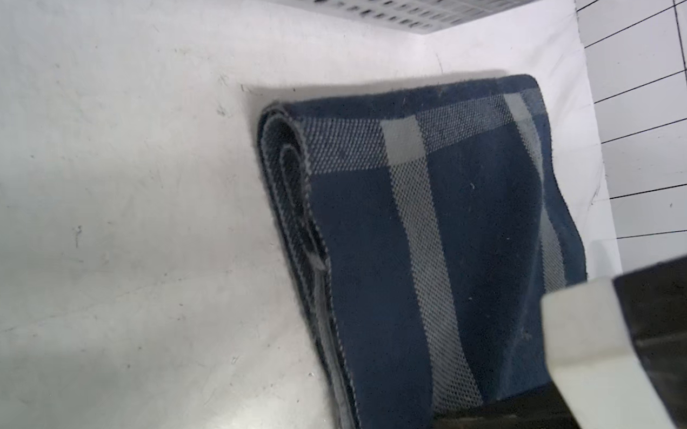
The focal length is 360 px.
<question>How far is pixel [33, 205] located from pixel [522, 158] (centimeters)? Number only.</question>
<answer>30.2</answer>
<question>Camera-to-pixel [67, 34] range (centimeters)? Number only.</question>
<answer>11.5</answer>
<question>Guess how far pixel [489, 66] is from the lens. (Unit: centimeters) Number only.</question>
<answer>35.4</answer>
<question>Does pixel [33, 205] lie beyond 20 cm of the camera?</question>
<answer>No.</answer>
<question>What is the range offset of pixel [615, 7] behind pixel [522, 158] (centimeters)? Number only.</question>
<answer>28.4</answer>
